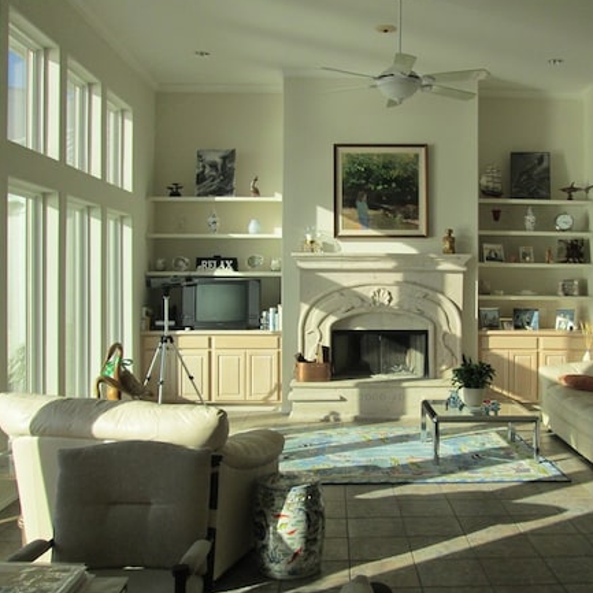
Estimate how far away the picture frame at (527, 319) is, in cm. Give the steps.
Opposite edges: (512, 319), (539, 319)
Real size ≈ 32.3 cm
Apparent size = 539 - 512 = 27 px
Focal length ≈ 710 px
Distance = focal length × real size / apparent size = 710 × 32.3 / 27 = 849.4 cm
